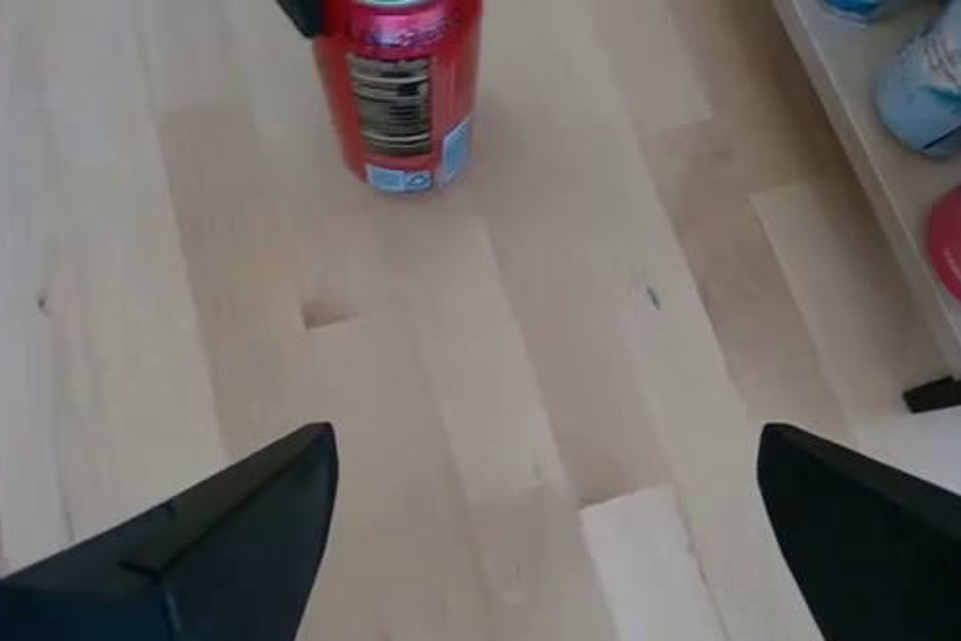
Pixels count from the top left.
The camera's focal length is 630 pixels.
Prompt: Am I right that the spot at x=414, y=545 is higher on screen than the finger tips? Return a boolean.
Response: false

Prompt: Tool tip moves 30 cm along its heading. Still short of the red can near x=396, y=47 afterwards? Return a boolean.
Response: false

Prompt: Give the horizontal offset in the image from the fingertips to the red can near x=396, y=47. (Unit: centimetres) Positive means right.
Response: -4.4

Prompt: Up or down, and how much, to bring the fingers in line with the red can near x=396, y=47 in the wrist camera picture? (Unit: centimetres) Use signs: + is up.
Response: 7.7

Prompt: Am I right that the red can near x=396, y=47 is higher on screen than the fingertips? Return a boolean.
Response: true

